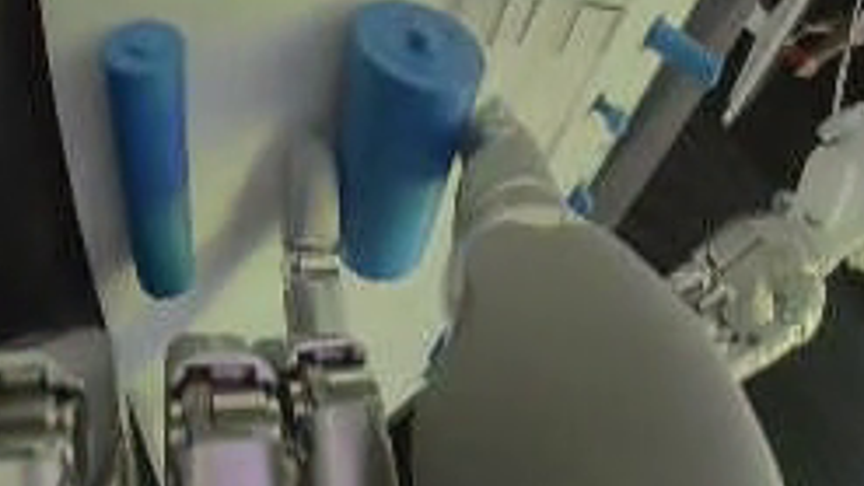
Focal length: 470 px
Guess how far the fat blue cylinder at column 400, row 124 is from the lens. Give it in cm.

about 10.8 cm

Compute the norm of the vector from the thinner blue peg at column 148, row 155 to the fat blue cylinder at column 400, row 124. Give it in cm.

about 5.6 cm

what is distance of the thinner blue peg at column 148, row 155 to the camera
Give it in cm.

about 7.4 cm

